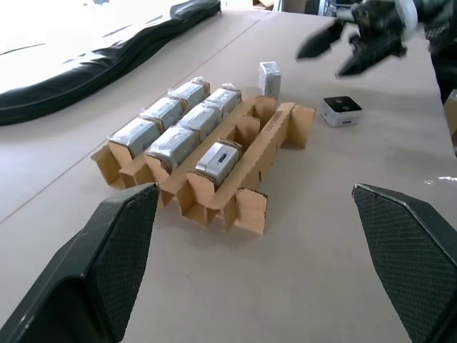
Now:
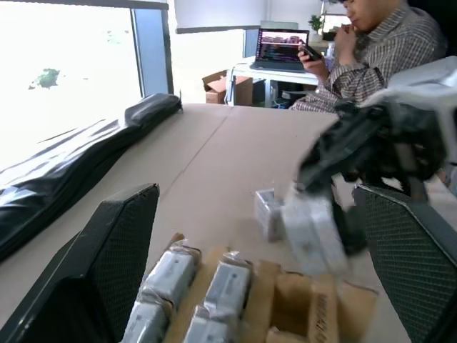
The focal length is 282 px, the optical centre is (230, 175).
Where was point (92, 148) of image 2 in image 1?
[142, 31]
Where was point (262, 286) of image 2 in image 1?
[244, 105]
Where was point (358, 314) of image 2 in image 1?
[301, 121]
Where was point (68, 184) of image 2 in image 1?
[127, 55]
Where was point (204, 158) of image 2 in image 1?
[231, 48]
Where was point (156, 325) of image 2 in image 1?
[176, 111]
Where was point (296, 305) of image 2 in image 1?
[265, 118]
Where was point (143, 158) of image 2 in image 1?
[182, 47]
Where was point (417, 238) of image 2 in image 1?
on the gripper
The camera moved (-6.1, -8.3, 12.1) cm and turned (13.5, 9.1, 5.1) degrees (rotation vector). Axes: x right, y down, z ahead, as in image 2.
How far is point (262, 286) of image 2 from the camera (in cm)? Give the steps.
Match in image 1: (244, 105)
Lens distortion: small
With the camera's turn undone = (244, 105) rotated by (-13.5, -9.1, -5.1) degrees = (196, 174)
Shift in y = 174 - 286 = -112 px
Pixels from centre = 174 - 175 = -1 px
Depth = (focal length × move down - pixels from centre × move ahead) / shift = (282 × (-8.3) - (-1) × 12.1) / (-112) = (-2340.6 - (-12.1)) / (-112) = -2328.5 / (-112) = 20.8 cm
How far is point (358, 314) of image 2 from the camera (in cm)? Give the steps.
Match in image 1: (301, 121)
Lens distortion: small
With the camera's turn undone = (301, 121) rotated by (-13.5, -9.1, -5.1) degrees = (252, 185)
Shift in y = 185 - 314 = -129 px
Pixels from centre = 185 - 175 = 10 px
Depth = (focal length × move down - pixels from centre × move ahead) / shift = (282 × (-8.3) - 10 × 12.1) / (-129) = (-2340.6 - 121) / (-129) = -2461.6 / (-129) = 19.1 cm
